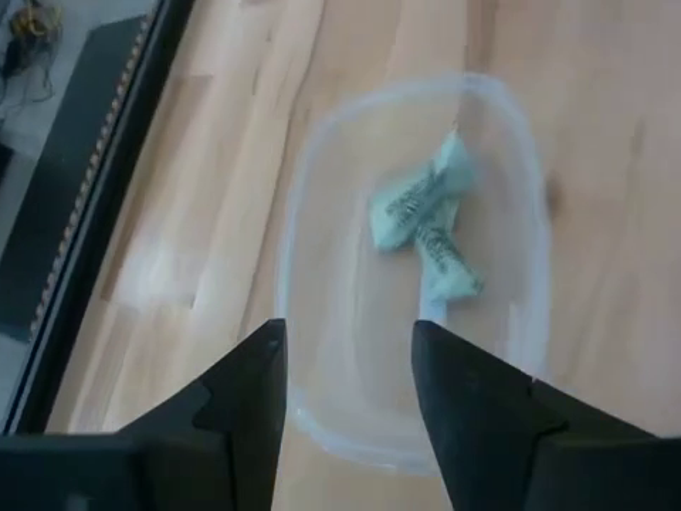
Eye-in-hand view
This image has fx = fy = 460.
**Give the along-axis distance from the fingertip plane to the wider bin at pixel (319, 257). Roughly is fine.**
About 13 cm along the axis.

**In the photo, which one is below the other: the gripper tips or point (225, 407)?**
In the photo, point (225, 407) is below the gripper tips.

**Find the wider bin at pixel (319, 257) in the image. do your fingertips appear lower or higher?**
In the image, the fingertips appear lower than the wider bin at pixel (319, 257).

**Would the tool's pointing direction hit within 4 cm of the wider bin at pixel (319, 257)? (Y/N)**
Y

